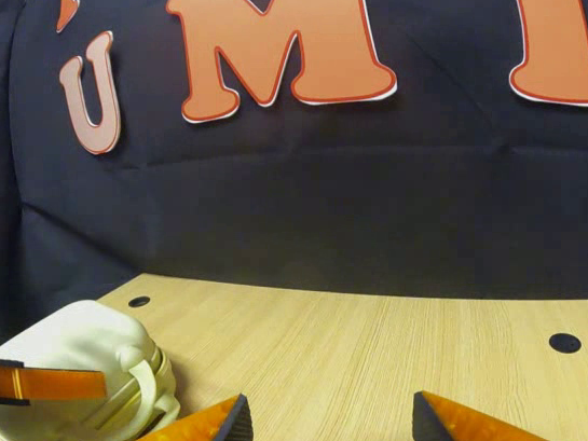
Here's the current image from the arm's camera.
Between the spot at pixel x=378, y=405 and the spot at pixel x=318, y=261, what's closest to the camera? the spot at pixel x=378, y=405
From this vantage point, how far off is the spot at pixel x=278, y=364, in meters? approx. 0.458 metres
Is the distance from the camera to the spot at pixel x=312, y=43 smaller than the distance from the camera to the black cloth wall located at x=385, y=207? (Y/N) Y
